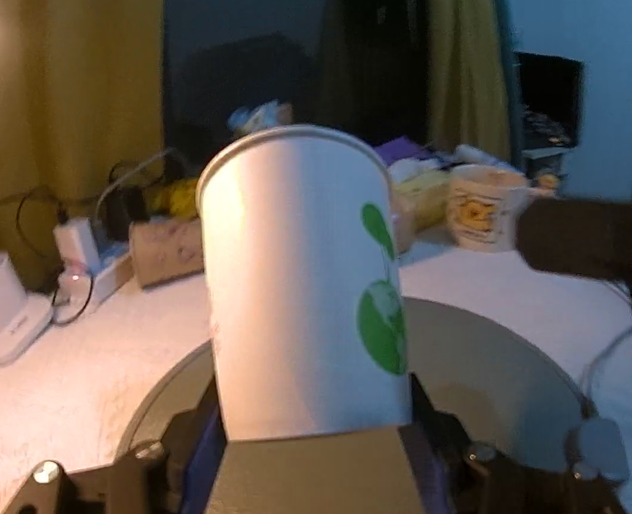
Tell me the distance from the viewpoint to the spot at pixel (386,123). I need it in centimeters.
112.3
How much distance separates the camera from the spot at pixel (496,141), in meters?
1.067
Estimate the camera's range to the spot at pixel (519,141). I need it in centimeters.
104.7
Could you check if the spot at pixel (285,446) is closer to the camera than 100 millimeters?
No.
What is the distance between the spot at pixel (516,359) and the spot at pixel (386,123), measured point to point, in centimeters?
102.5
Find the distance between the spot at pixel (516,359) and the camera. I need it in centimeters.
23.7
